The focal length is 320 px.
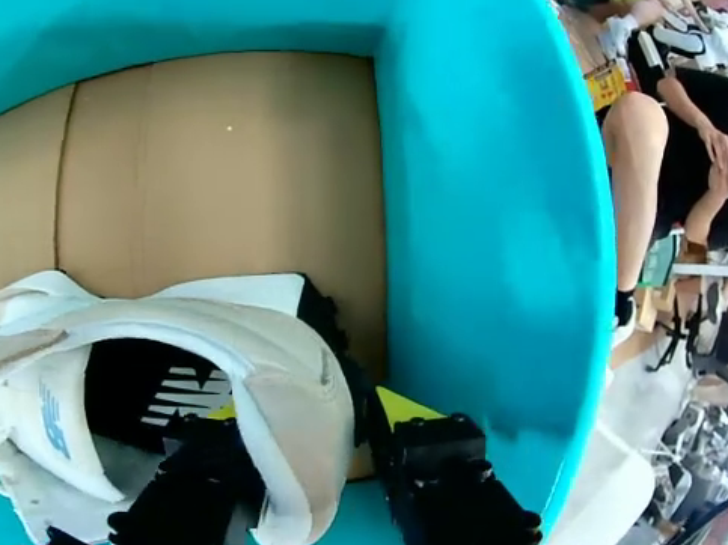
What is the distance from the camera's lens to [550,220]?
0.219ft

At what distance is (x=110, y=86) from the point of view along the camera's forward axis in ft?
0.43

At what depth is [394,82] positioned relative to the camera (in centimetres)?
14.9

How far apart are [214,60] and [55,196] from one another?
5.40 inches

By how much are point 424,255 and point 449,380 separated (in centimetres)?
5.4

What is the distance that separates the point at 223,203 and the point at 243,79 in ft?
0.26

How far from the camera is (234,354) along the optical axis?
73mm

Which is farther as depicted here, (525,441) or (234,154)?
(234,154)

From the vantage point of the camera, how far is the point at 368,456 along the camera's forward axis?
18.1cm

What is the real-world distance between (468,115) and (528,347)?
7.4cm

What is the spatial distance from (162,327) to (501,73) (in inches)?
4.65

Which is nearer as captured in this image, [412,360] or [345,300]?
[412,360]

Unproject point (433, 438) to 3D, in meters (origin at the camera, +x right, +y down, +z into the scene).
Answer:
(0.019, 0.043, 0.074)

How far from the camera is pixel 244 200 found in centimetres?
16.1

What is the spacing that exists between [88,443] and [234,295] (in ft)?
0.30

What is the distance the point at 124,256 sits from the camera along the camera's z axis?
0.14 m

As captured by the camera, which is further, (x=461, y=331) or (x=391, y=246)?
(x=391, y=246)

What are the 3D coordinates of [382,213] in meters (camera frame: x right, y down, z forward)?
(0.011, -0.034, 0.181)

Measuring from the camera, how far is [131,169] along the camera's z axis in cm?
14.3

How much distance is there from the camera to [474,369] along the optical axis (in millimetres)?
102

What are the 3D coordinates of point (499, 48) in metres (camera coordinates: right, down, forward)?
(0.041, -0.063, 0.069)
